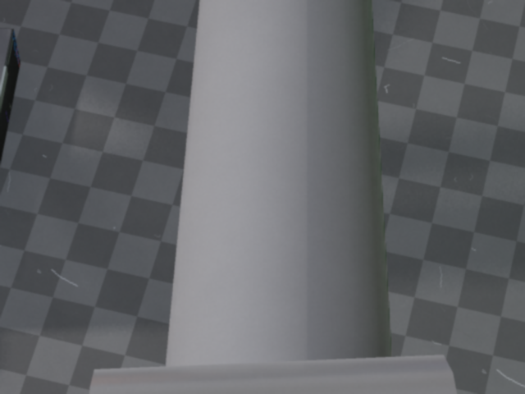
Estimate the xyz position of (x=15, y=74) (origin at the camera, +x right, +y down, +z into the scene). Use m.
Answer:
(-0.115, -0.057, 0.873)

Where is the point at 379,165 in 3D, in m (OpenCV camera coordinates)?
(0.030, -0.008, 0.488)

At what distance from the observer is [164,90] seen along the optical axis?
2.871 ft

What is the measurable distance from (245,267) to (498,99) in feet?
1.549

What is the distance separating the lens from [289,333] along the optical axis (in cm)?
39.8

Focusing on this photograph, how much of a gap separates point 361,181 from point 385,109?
41.3 centimetres

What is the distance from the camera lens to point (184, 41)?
0.889 metres

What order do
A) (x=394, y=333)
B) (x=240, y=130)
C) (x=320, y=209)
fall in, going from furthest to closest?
(x=394, y=333) → (x=240, y=130) → (x=320, y=209)

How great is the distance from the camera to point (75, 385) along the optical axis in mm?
800

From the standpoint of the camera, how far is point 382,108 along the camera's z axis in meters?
0.870

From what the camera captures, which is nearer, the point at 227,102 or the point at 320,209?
the point at 320,209

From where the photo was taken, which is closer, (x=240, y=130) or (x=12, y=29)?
(x=240, y=130)

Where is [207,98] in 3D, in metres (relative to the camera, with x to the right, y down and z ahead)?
(-0.014, -0.026, 0.491)

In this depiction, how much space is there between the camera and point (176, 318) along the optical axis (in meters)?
0.424

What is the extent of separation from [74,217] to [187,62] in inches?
3.83

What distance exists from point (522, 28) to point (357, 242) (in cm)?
47.7

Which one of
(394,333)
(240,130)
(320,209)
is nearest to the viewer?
(320,209)

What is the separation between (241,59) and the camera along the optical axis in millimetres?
494

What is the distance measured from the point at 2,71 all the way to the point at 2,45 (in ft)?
0.046

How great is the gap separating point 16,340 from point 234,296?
16.28 inches

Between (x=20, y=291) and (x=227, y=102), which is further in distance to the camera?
(x=20, y=291)

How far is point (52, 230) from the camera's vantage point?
0.838 meters

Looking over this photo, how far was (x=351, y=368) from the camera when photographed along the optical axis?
15.03 inches
